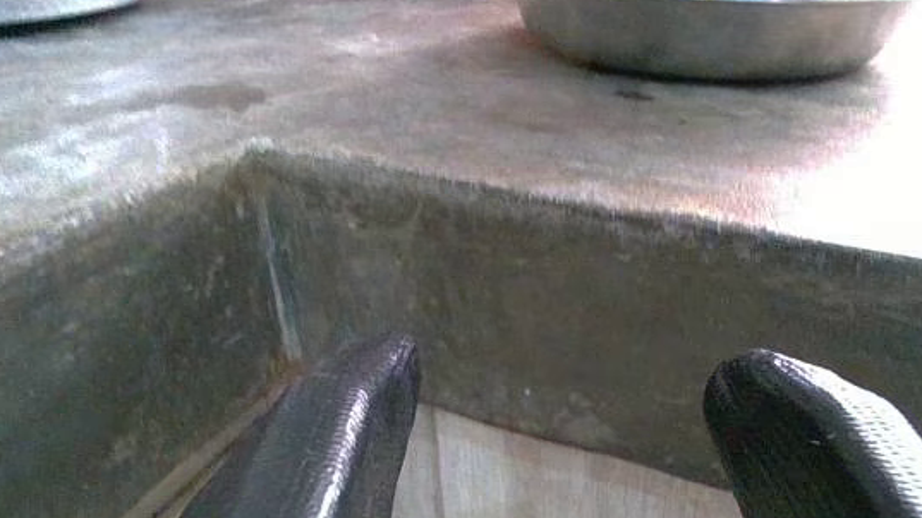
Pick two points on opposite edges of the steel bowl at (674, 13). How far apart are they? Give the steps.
True span ≈ 13.5 cm
Opposite edges: (516, 3), (893, 27)
Apparent span = √((893 − 516)² + (27 − 3)²) = 378 px
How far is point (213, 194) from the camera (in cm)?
17.9
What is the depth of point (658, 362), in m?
0.172
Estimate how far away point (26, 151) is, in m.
0.185
